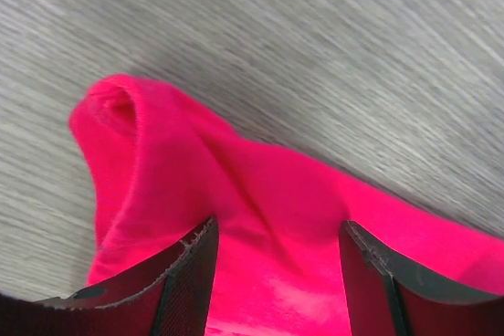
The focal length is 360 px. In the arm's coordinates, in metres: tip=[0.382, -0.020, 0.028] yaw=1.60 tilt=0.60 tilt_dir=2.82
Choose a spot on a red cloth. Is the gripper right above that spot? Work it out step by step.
Red cloth: at (170, 165)
Where the gripper would land: (278, 222)
Offset right in the image ≈ -0.041 m
Offset up in the image ≈ 0.030 m
Image right, in the arm's axes = (cos(yaw), sin(yaw)) = (cos(1.60), sin(1.60)) = (-0.029, 1.000)
Image up, in the arm's axes = (-sin(yaw), cos(yaw)) = (-1.000, -0.029)
Move = offset right × image right + offset up × image up = -0.041 × (-0.029, 1.000) + 0.030 × (-1.000, -0.029) = (-0.029, -0.042) m
New position = tip + move = (0.382, -0.020) + (-0.029, -0.042) = (0.353, -0.062) m
Distance to move = √((-0.029)² + (-0.042)²) = 0.051 m
Lined up (within 0.02 m)? 0.051 ≥ 0.02, so no
